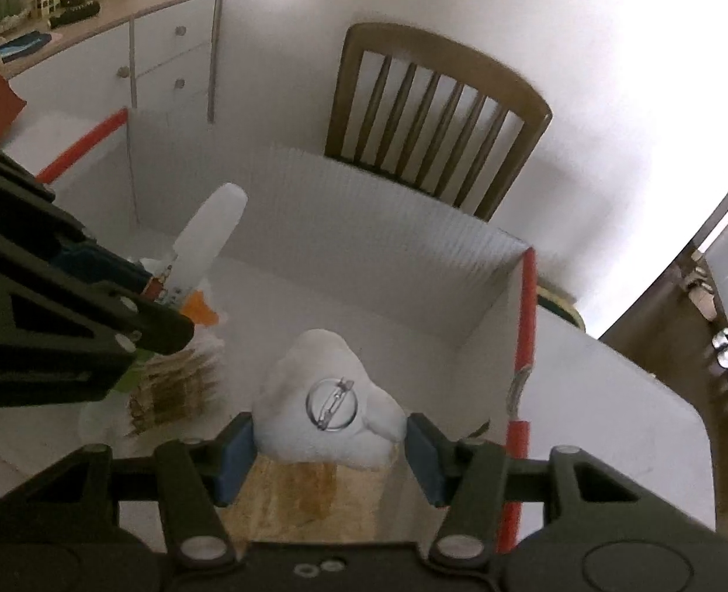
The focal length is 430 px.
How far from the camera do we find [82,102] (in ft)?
1.936

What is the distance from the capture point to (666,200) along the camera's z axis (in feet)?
2.767

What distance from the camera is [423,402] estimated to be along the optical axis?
281 millimetres

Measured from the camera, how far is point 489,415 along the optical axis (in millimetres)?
198

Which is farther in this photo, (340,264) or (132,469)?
(340,264)

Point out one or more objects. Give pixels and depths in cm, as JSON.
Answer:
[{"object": "white plush", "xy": [328, 406], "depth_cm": 13.3}]

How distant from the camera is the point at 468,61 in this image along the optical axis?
0.782 meters

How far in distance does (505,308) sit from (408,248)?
0.069 meters

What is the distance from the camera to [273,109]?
1027 millimetres

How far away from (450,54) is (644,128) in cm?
45.3

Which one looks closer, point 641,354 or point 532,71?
point 532,71

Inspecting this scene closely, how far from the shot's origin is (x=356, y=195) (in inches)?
9.80

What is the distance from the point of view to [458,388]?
272 millimetres

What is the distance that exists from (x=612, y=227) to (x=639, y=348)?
0.938 metres

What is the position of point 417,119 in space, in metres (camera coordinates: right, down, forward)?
(0.124, -0.396, 0.921)

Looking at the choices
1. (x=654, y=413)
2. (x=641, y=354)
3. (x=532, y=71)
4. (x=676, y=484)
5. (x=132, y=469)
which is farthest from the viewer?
(x=641, y=354)

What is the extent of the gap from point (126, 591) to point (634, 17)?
100.0 centimetres

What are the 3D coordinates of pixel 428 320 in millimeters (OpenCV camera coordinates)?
(46, 17, 305)
